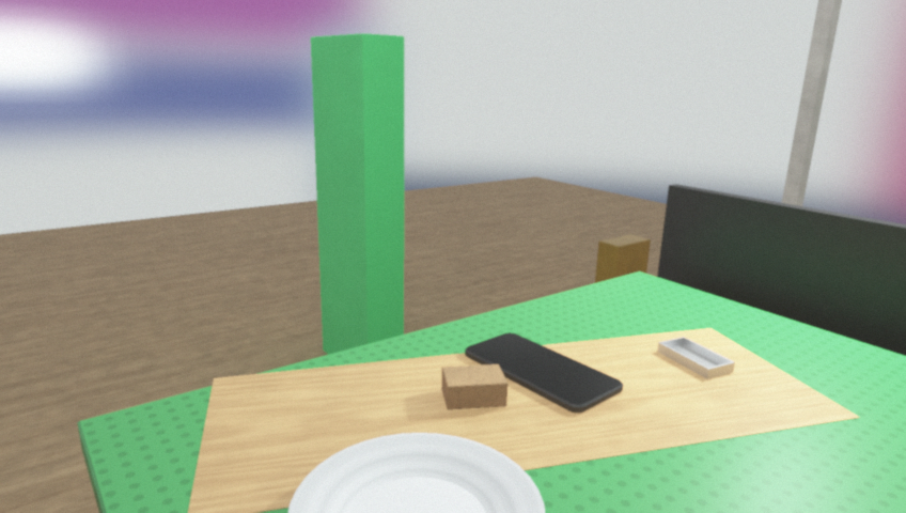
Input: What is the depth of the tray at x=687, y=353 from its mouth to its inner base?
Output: 0.9 cm.
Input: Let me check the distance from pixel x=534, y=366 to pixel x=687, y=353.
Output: 17.7 cm.
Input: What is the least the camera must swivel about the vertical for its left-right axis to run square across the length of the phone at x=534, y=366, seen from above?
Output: 41°.
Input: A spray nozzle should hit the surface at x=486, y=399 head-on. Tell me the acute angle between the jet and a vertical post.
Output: 90°.
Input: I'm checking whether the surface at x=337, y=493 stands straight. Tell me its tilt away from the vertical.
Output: 67°.
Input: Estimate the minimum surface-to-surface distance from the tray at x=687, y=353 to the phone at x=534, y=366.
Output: 9.1 cm.
